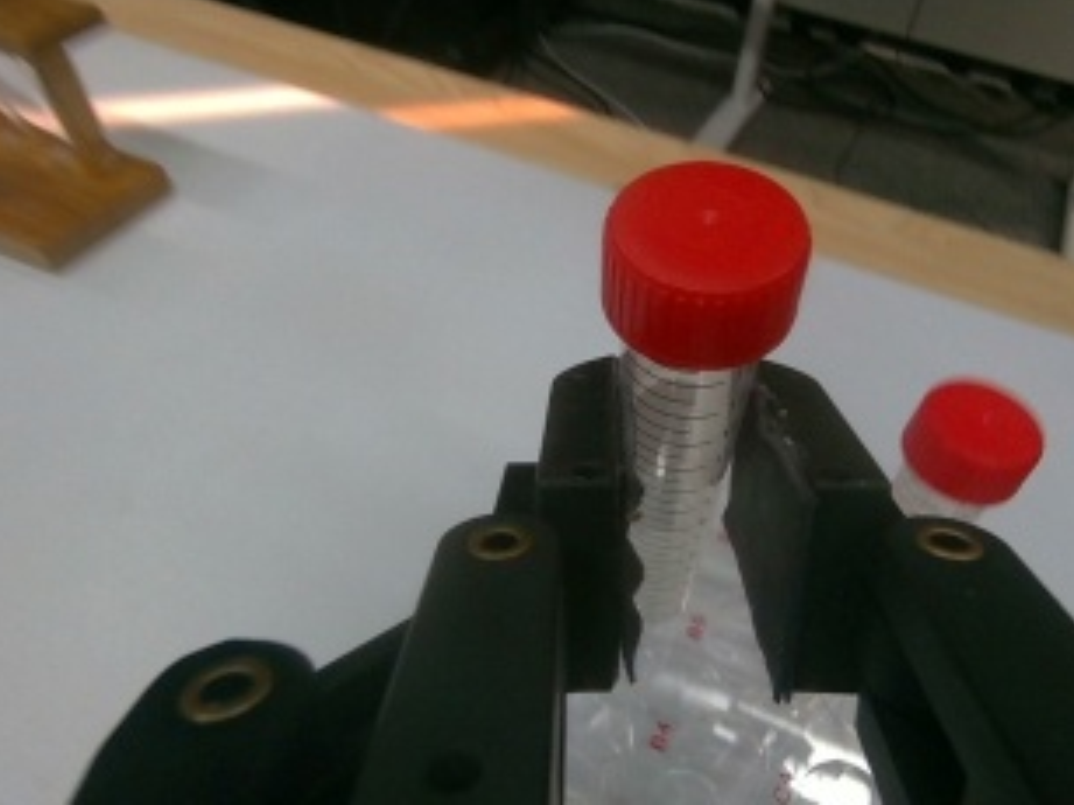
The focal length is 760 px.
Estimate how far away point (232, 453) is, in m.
0.26
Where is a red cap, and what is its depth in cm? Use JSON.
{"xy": [704, 222], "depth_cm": 6.4}
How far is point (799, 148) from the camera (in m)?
1.64
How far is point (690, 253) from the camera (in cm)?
6.3
